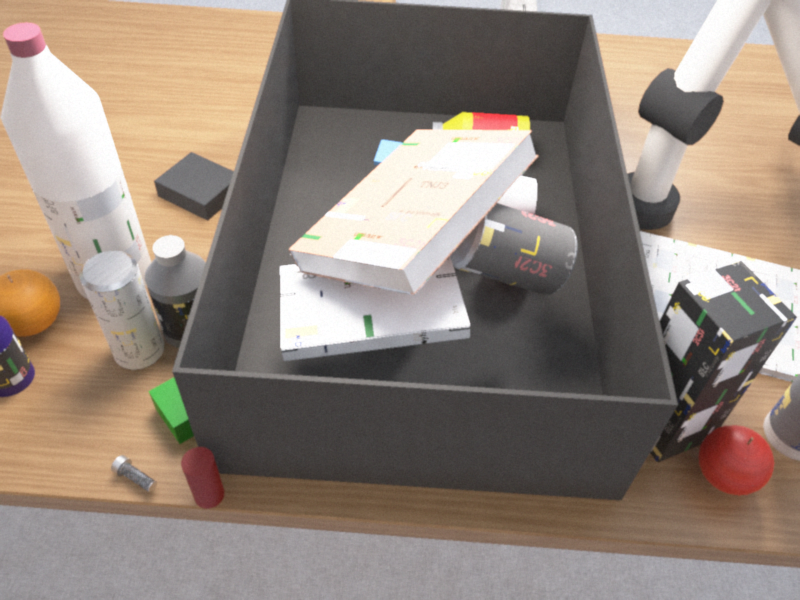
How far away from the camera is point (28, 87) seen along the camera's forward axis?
66.0 centimetres

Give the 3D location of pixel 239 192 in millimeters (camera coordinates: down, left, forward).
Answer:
(-110, 164, 762)

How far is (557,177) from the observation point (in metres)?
1.02

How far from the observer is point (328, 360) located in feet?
2.65

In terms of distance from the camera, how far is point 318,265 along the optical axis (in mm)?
713

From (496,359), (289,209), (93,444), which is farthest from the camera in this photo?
(289,209)

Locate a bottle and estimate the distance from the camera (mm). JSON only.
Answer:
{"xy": [173, 285], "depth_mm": 745}

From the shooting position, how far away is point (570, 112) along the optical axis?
41.56 inches

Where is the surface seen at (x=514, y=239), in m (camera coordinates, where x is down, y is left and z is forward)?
(-0.058, -0.110, 0.715)

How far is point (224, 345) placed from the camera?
0.74 meters

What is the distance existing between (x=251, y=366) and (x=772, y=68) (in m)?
0.98

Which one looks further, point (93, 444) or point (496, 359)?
point (496, 359)

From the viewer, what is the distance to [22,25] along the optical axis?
651 mm

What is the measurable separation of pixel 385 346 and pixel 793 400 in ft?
1.30

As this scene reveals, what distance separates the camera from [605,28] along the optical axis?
8.649 feet

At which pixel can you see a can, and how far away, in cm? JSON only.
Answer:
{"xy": [519, 250], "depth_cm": 71.8}

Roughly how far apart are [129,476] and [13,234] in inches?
15.51

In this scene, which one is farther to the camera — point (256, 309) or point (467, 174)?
point (256, 309)

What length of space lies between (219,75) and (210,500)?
28.11 inches
